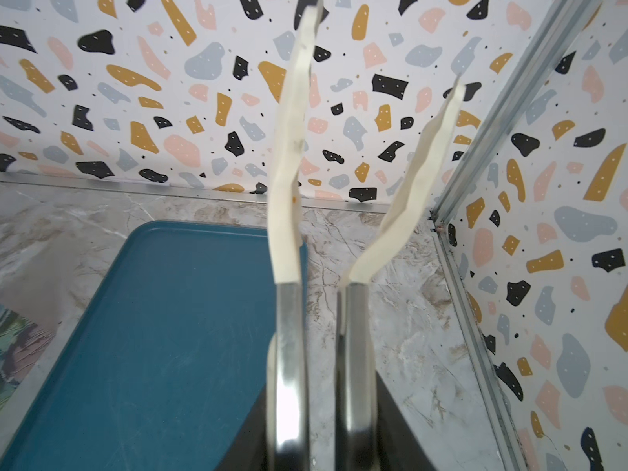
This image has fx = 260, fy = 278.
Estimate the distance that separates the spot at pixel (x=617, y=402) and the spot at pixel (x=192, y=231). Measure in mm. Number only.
553
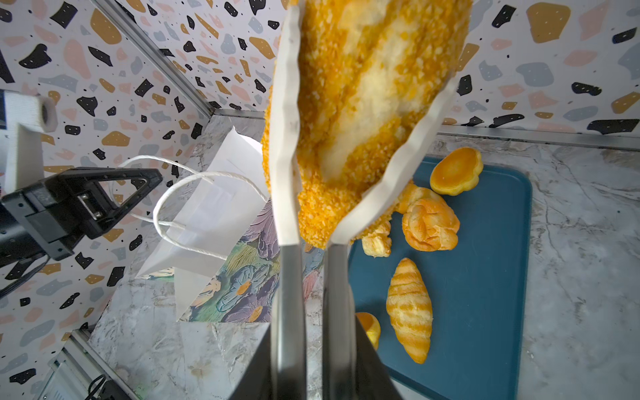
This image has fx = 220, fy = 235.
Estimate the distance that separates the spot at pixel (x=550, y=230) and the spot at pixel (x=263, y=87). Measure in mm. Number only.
688
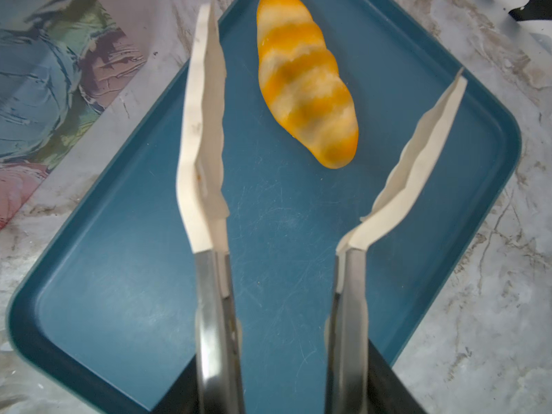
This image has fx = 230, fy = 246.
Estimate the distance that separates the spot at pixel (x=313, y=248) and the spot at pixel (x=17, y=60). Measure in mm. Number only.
207
